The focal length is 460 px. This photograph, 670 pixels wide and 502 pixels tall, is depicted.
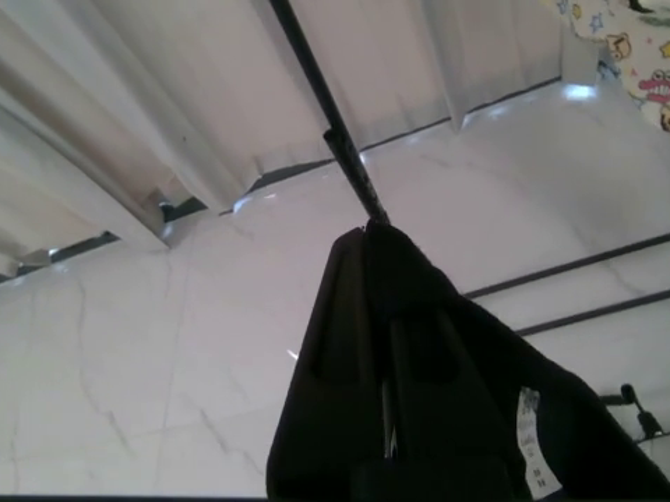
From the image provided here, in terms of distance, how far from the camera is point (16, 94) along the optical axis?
1.341 metres

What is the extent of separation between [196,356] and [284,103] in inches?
34.95

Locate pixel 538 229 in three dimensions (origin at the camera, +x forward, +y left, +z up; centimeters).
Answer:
(127.3, -56.6, 6.1)

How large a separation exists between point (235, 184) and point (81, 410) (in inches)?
38.27

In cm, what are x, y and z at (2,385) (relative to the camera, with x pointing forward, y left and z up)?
(178.2, 133.6, -54.1)

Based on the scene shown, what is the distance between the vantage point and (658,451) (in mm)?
900

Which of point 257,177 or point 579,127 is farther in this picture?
point 257,177

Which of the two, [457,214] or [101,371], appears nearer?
[457,214]

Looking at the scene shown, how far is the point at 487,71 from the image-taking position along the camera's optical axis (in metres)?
1.512

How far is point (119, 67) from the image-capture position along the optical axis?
4.212 ft

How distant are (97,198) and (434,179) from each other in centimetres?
119.1

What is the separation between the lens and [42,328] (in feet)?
6.120

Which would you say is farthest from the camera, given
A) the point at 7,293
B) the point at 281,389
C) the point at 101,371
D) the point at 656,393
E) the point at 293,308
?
the point at 7,293

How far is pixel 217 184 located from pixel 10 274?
1194 mm

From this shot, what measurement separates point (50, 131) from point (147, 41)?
0.453m

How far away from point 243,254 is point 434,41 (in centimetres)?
94.4

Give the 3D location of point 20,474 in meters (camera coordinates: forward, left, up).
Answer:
(1.512, 1.072, -0.765)

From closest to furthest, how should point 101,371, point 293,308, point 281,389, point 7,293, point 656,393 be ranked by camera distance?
1. point 656,393
2. point 281,389
3. point 293,308
4. point 101,371
5. point 7,293

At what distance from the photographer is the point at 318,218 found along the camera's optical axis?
63.09 inches

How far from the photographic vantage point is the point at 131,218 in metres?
1.712

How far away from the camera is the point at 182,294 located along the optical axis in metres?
1.658

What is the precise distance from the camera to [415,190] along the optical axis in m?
1.510

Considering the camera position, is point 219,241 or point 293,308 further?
point 219,241
